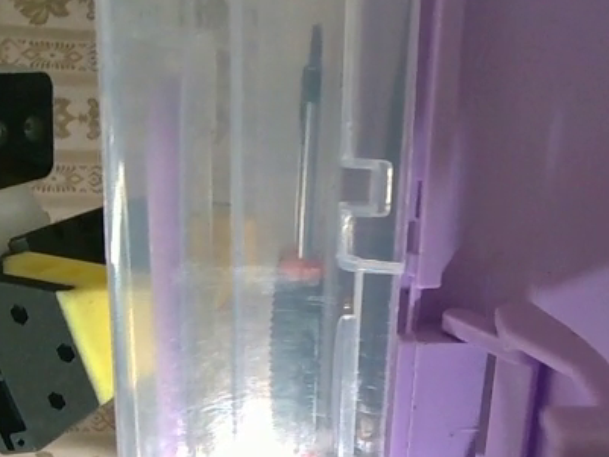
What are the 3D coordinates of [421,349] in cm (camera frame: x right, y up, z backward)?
(1.9, -2.0, -9.5)

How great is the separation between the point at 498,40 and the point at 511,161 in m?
0.020

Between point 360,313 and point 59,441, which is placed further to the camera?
point 59,441

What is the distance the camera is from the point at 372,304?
0.097 meters

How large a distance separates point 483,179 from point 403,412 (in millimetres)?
43

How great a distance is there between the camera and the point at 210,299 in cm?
9.8

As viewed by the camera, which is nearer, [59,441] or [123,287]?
[123,287]

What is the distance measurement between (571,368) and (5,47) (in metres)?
0.749

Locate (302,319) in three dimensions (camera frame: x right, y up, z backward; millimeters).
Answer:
(0, -15, -97)

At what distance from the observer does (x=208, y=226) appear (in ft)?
0.321

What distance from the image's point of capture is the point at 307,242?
97 mm

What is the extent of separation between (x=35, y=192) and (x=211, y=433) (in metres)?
0.658

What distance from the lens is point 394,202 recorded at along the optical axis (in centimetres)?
9.6

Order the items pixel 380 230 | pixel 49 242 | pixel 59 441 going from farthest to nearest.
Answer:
1. pixel 59 441
2. pixel 49 242
3. pixel 380 230

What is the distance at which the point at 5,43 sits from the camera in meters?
0.684

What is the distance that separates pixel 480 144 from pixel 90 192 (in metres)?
0.656

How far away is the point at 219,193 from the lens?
0.097 meters

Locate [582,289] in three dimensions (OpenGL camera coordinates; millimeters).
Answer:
(52, -11, -110)

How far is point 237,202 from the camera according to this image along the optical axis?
98 mm

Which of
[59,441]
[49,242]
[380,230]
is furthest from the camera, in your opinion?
[59,441]

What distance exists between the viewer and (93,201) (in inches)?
27.43

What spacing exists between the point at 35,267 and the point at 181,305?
103 millimetres

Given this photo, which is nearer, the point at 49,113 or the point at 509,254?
the point at 509,254
